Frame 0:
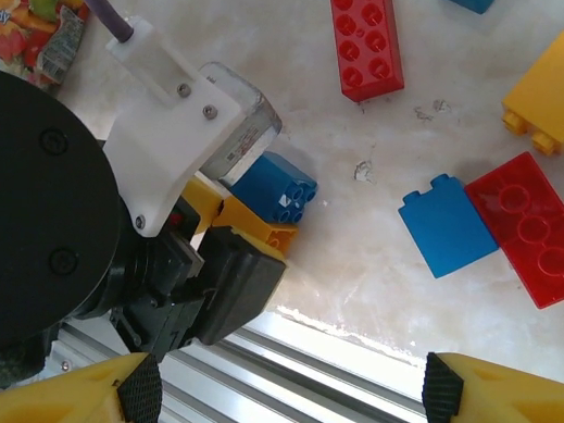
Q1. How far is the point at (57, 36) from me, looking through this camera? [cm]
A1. approx. 39.8cm

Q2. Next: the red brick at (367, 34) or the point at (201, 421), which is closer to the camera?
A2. the red brick at (367, 34)

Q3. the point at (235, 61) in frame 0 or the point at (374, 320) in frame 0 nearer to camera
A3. the point at (374, 320) in frame 0

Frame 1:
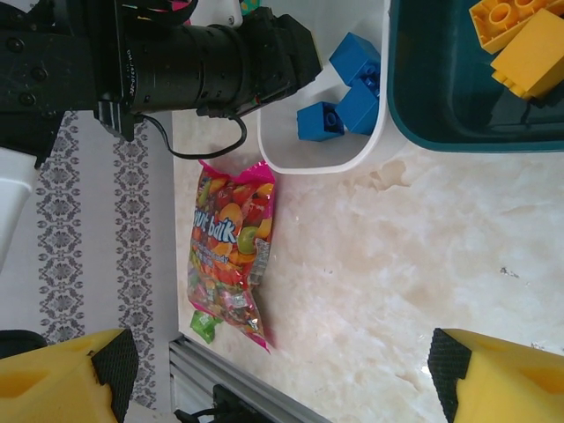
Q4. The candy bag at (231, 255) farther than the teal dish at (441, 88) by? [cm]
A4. approx. 16.2cm

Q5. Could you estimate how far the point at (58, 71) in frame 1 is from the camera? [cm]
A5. approx. 16.7cm

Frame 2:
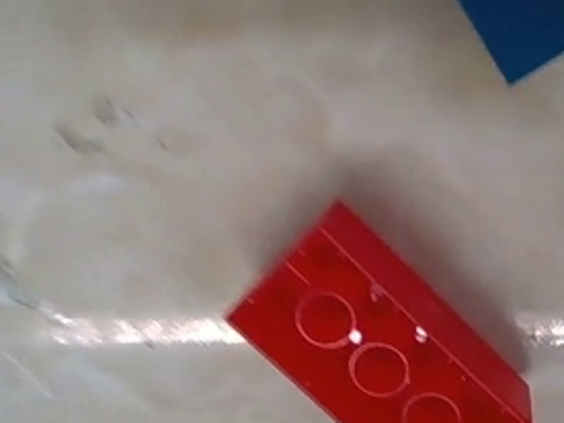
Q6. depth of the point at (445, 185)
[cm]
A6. approx. 17.9cm

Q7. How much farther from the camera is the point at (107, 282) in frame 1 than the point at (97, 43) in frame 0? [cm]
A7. 28.8cm

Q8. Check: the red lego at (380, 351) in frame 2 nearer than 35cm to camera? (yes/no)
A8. yes

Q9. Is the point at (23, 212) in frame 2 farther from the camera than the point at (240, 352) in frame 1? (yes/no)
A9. no

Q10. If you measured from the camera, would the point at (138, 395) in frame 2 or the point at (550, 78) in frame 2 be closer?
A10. the point at (550, 78) in frame 2

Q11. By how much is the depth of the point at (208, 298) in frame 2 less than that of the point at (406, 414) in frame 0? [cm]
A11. 3.7cm

